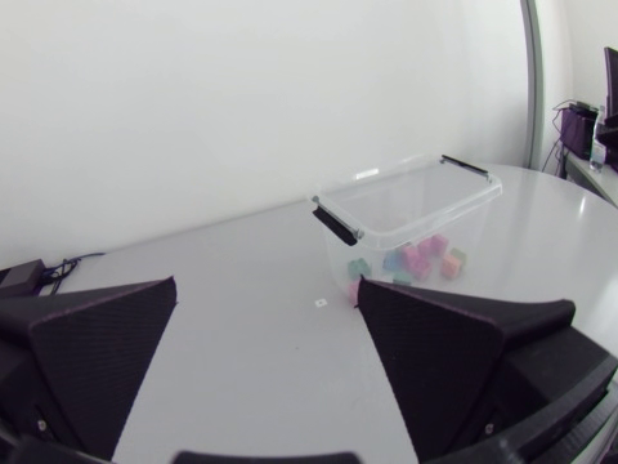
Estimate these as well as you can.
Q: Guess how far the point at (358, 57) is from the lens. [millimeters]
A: 682 mm
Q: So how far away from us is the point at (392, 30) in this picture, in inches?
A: 26.6 in
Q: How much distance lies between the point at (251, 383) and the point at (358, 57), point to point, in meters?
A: 0.779 m
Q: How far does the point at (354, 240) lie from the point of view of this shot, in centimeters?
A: 34.2 cm
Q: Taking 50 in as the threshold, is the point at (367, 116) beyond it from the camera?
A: no
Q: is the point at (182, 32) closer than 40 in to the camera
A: yes
